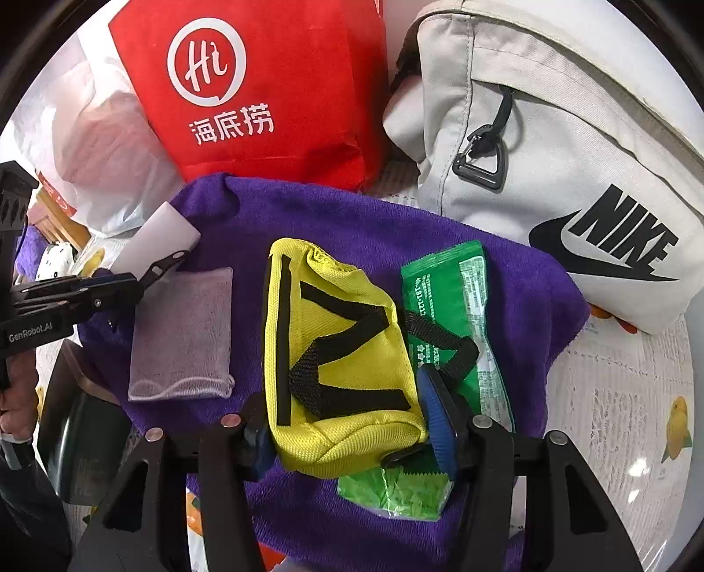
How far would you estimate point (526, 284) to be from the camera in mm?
144

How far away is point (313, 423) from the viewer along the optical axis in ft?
0.28

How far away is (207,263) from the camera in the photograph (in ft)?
0.68

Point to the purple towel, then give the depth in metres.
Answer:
[352, 220], 0.194 metres

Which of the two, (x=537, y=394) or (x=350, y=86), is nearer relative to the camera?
(x=537, y=394)

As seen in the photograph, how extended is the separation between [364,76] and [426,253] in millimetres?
140

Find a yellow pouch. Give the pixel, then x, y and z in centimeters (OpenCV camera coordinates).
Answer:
(339,352), at (-0.8, 2.2, 11.1)

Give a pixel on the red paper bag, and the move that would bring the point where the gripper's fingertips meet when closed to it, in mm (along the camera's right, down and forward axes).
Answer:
(264, 88), offset (-69, -189, 15)

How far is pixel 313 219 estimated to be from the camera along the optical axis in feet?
0.69

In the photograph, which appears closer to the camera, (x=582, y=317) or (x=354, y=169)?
(x=582, y=317)

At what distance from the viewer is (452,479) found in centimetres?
6.1

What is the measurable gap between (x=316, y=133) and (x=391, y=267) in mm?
118

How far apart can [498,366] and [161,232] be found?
26.8cm

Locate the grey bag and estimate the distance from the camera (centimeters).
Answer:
[550,154], 10.6 centimeters

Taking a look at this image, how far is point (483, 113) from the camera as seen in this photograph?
0.390 feet

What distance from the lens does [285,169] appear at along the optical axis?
210mm

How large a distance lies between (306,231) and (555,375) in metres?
0.22

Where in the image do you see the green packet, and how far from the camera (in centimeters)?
[458,308], 13.8 centimeters

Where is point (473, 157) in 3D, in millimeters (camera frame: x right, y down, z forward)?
(69, -85, 136)

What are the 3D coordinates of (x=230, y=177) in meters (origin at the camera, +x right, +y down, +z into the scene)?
(-0.122, -0.116, 0.220)

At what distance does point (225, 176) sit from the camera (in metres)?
0.22

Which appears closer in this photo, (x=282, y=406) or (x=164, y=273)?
(x=282, y=406)
